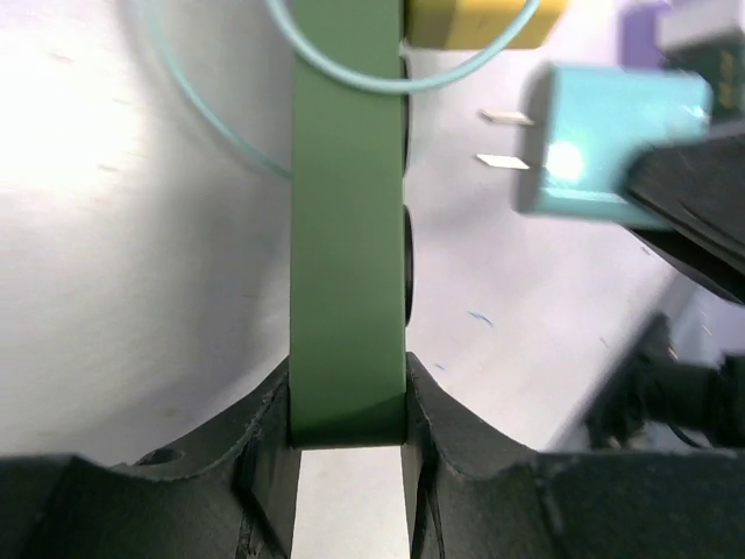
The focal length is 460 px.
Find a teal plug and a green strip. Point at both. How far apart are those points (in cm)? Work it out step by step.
Teal plug: at (594, 117), depth ≈ 11.9 cm
Green strip: at (347, 379), depth ≈ 11.0 cm
Difference in the image plane ≈ 9.3 cm
Depth difference = 11.9 - 11.0 = 0.9 cm
Straight-line distance = sqrt(difference in the image plane^2 + depth difference^2) = sqrt(9.3^2 + 0.9^2) = 9.3 cm
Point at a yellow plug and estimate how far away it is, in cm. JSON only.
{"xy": [438, 23], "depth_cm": 13.2}
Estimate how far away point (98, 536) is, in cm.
4.1
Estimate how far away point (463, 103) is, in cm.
25.0
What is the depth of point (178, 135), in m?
0.148
